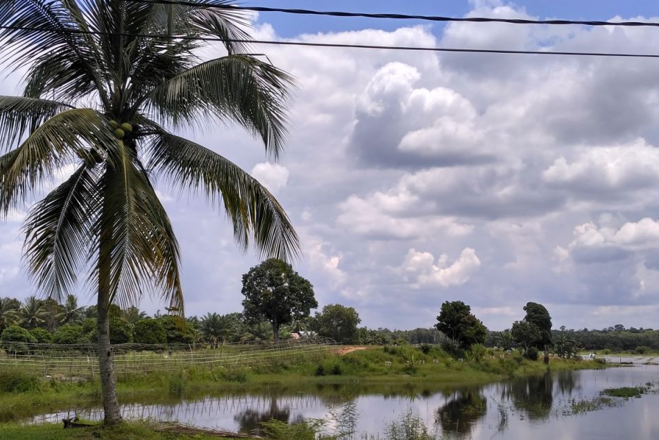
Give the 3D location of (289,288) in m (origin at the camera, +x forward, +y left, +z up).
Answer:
(46.26, 3.12, -5.35)

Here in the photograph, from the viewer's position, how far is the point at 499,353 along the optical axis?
54.2 meters

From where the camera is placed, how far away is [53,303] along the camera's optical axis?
9638 millimetres

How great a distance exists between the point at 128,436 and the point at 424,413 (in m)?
15.8

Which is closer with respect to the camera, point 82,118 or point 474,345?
point 82,118

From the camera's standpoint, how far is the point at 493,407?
25.9 metres

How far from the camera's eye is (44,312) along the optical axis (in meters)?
48.9

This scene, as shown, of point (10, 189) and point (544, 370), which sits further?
point (544, 370)

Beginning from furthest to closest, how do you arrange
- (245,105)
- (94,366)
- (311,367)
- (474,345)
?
1. (474,345)
2. (311,367)
3. (94,366)
4. (245,105)

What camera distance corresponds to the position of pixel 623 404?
3008cm

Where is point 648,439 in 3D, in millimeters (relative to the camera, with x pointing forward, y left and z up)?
(19867, -10752, -7410)

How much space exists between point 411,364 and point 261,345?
10.7m

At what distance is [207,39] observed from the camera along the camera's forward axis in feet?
30.3

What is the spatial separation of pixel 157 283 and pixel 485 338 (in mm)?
46720

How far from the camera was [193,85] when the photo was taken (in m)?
9.19

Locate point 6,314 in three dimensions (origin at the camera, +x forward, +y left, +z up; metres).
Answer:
(48.03, 26.24, -7.65)

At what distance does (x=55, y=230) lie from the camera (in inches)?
364

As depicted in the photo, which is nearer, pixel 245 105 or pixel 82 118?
pixel 82 118

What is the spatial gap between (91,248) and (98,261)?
0.79 m

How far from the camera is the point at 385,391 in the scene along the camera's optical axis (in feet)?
101

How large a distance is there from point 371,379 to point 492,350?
898 inches

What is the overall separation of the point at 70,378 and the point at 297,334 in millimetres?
41717

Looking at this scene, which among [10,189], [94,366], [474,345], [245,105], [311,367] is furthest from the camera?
[474,345]
